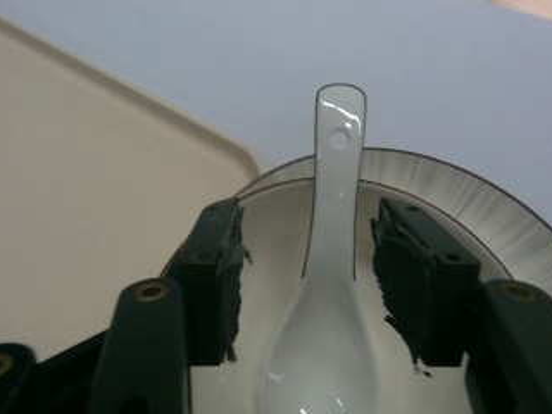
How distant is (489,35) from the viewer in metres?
0.28

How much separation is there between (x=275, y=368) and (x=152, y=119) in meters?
0.17

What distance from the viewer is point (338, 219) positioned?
11.9 cm

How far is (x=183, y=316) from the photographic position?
0.205 ft

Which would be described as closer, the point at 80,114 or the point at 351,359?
the point at 351,359

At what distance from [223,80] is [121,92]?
0.227 feet

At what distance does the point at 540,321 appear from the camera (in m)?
0.06

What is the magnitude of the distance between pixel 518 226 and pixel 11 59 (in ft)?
1.14

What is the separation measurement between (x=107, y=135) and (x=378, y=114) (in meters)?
0.17

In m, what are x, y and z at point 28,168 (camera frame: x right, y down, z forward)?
(-0.150, -0.024, 0.227)

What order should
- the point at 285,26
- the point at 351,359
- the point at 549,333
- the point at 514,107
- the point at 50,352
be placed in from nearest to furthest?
the point at 549,333 < the point at 351,359 < the point at 50,352 < the point at 514,107 < the point at 285,26

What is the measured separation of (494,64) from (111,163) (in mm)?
269

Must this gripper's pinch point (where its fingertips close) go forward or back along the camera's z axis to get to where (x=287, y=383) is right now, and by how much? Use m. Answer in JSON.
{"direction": "forward", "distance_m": 0.034}

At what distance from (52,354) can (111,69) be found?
19.6 centimetres

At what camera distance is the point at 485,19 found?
288mm

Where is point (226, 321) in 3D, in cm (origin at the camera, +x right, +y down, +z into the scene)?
(-1.0, 2.3, 7.6)

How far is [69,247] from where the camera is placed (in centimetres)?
20.0

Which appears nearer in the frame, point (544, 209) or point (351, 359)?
point (351, 359)

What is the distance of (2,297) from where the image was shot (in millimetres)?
187

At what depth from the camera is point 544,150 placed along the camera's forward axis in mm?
230

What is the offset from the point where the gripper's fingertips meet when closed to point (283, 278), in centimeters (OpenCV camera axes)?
(-0.6, 2.0, 2.8)

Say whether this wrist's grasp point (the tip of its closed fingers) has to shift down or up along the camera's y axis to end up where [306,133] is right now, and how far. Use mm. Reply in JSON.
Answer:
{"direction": "up", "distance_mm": 53}

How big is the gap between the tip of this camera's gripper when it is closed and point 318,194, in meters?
0.01

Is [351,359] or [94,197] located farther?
[94,197]

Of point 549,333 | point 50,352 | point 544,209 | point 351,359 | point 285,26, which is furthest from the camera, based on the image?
point 285,26

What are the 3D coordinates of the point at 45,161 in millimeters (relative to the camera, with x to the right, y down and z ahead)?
(-141, -28, 229)

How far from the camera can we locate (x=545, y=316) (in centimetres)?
6.1
